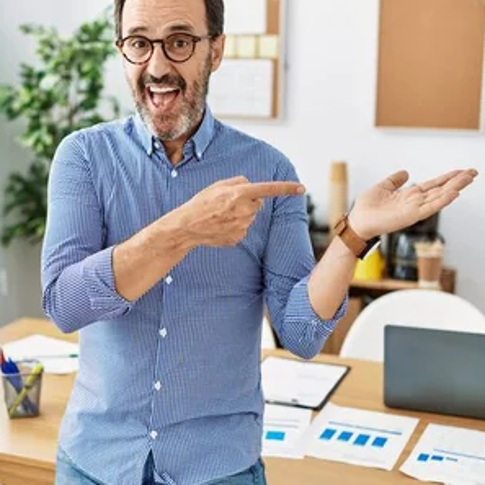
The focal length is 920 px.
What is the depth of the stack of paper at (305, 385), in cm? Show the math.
Opposite edges: (261, 364), (346, 376)
True span parallel to the image plane: about 21.1 cm
Apparent span = sqrt((346 - 261)^2 + (376 - 364)^2) = 86 px
Distance = focal length * true span / apparent span = 920 * 21.1 / 86 = 225.7 cm
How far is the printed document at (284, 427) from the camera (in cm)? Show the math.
Opposite edges: (287, 406), (287, 458)
True span parallel to the image plane: about 11.1 cm
Apparent span = 458 - 406 = 52 px
Distance = focal length * true span / apparent span = 920 * 11.1 / 52 = 196.4 cm
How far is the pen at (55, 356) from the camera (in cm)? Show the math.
Opposite edges: (27, 357), (78, 355)
True span parallel to the image plane: about 13.7 cm
Apparent span = sqrt((78 - 27)^2 + (357 - 355)^2) = 51 px
Distance = focal length * true span / apparent span = 920 * 13.7 / 51 = 247.1 cm
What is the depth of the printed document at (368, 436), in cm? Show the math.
Opposite edges: (310, 427), (407, 444)
True span parallel to the image plane: about 20.6 cm
Apparent span = sqrt((407 - 310)^2 + (444 - 427)^2) = 98 px
Distance = focal length * true span / apparent span = 920 * 20.6 / 98 = 193.4 cm
